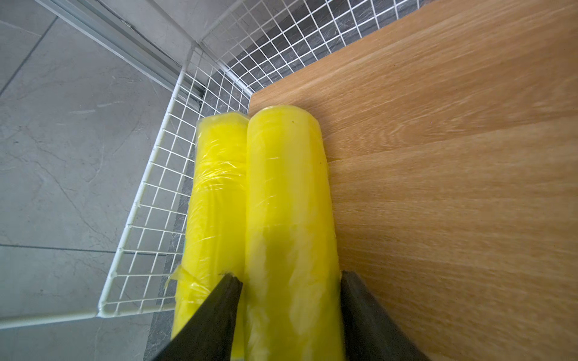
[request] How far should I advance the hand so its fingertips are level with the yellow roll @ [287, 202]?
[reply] 16 millimeters
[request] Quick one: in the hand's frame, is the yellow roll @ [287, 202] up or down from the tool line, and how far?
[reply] 34 millimeters up
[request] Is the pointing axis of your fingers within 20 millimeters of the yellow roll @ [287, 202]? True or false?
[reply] false
